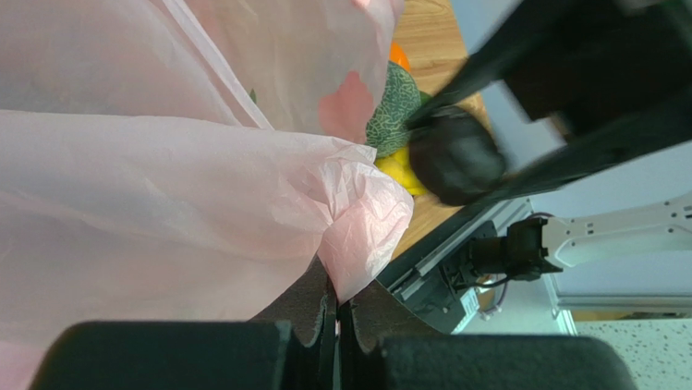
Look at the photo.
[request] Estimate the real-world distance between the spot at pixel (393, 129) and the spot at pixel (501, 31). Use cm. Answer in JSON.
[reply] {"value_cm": 22}
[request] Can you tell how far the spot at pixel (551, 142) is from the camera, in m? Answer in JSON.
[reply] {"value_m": 0.83}
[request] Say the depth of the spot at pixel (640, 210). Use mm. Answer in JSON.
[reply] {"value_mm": 486}
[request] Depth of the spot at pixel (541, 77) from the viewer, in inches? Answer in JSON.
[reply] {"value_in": 9}
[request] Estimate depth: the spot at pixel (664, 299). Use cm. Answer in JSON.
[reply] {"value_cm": 79}
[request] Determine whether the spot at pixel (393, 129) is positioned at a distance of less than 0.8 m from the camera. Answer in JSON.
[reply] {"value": true}
